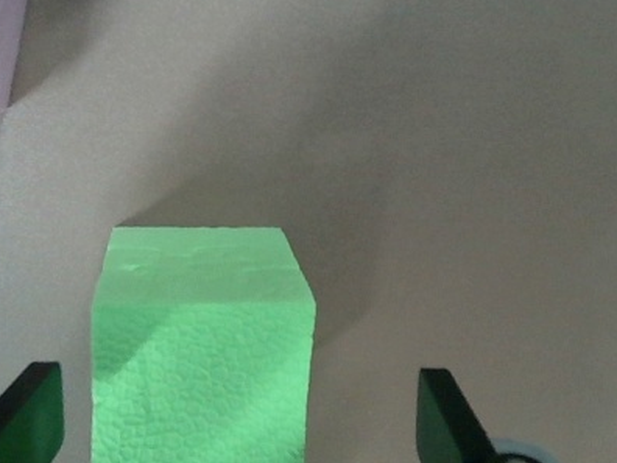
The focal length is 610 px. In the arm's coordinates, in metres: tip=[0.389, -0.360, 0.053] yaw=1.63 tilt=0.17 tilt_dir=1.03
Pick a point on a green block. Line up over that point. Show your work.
Green block: pixel (200, 359)
Going straight down, the gripper lands at: (241, 398)
Error right in the picture ~ -0.010 m
Error up in the picture ~ 0.015 m
Picture right, in the arm's axes = (cos(yaw), sin(yaw)) = (cos(1.63), sin(1.63)) = (-0.059, 0.998)
Picture up, in the arm's axes = (-sin(yaw), cos(yaw)) = (-0.998, -0.059)
Move = error right * picture right + error up * picture up = -0.010 * (-0.059, 0.998) + 0.015 * (-0.998, -0.059) = (-0.014, -0.011) m
New position = tip + move = (0.389, -0.360) + (-0.014, -0.011) = (0.375, -0.371) m
Length of the move = sqrt((-0.014)**2 + (-0.011)**2) = 0.018 m
Lined up before the move (within 0.02 m)? 0.018 < 0.02, so yes
